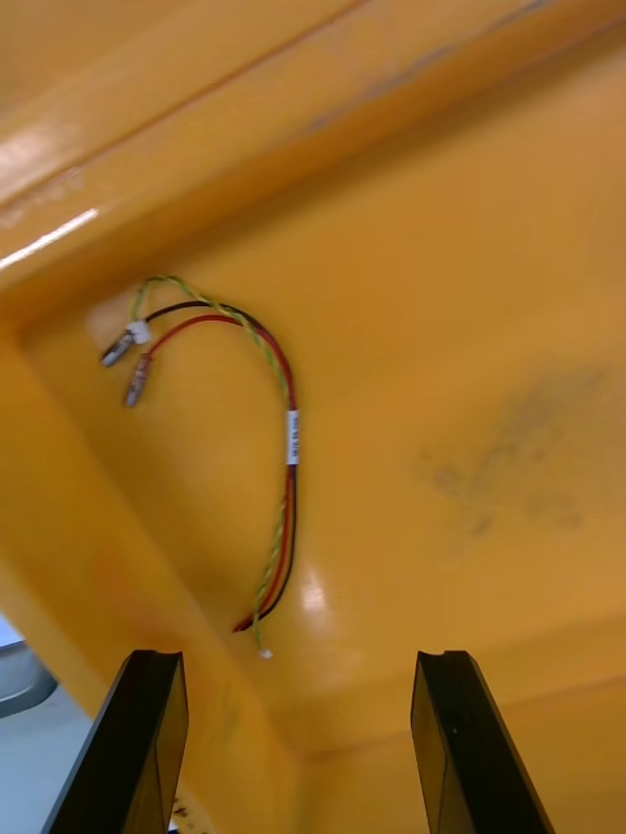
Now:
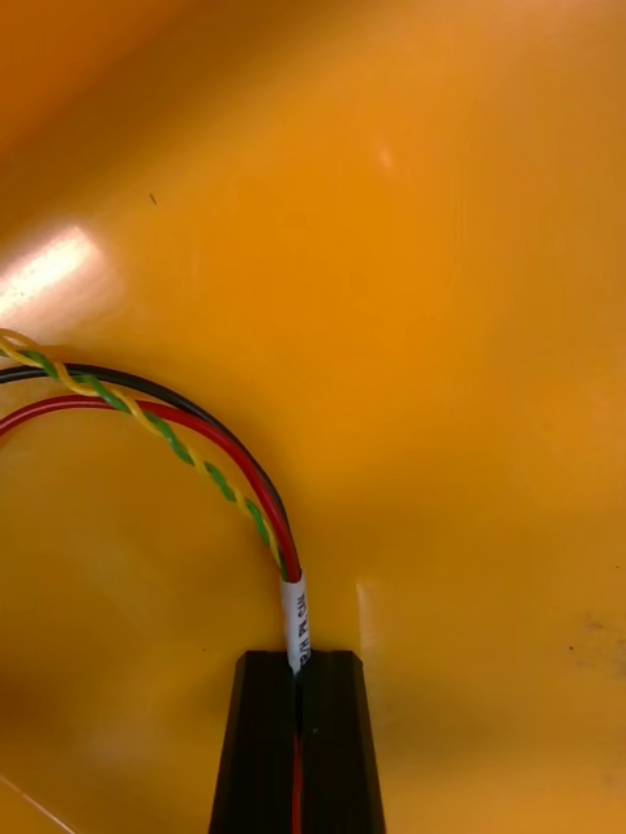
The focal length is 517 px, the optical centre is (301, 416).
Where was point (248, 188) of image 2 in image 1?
[298, 246]
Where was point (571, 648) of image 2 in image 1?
[413, 465]
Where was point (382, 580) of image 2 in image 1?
[331, 418]
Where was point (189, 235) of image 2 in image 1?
[273, 260]
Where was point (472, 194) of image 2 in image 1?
[379, 259]
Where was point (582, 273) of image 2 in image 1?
[418, 293]
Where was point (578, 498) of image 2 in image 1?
[416, 389]
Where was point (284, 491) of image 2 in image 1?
[294, 370]
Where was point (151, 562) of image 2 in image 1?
[231, 396]
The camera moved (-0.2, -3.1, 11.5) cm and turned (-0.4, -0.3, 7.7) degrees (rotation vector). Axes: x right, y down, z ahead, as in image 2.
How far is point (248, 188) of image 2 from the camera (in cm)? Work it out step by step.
Same point in image 1: (298, 246)
Lens distortion: small
Without the rotation = (298, 246) rotated by (0.4, 0.3, -7.7) degrees = (278, 244)
Disparity in y = 244 - 188 = 56 px
Pixels from centre = 244 - 416 = -172 px
Depth = (focal length * move down - pixels from centre * move ahead) / disparity = (517 * (-3.1) - (-172) * 11.5) / 56 = (-1602.7 - (-1978)) / 56 = 375.3 / 56 = 6.7 cm
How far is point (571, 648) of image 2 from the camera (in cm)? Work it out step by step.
Same point in image 1: (413, 465)
Lens distortion: small
Without the rotation = (413, 465) rotated by (0.4, 0.3, -7.7) degrees = (421, 446)
Disparity in y = 446 - 648 = -202 px
Pixels from centre = 446 - 416 = 30 px
Depth = (focal length * move down - pixels from centre * move ahead) / disparity = (517 * (-3.1) - 30 * 11.5) / (-202) = (-1602.7 - 345) / (-202) = -1947.7 / (-202) = 9.6 cm
